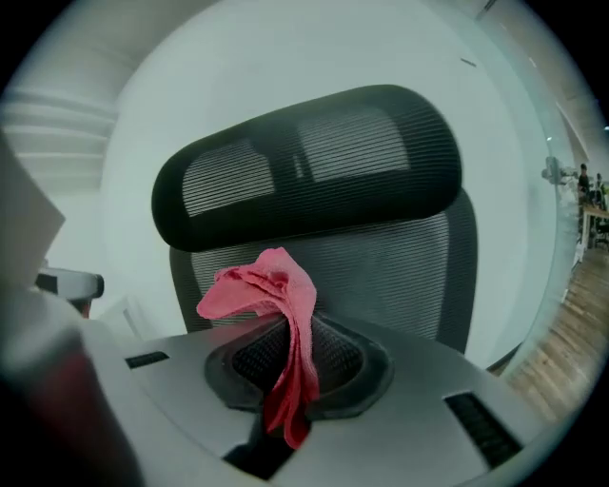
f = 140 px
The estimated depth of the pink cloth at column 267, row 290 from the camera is 9.8 cm.
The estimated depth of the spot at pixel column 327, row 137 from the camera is 13.1 cm.
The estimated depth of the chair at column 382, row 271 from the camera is 16.5 cm.
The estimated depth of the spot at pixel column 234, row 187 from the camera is 15.5 cm.
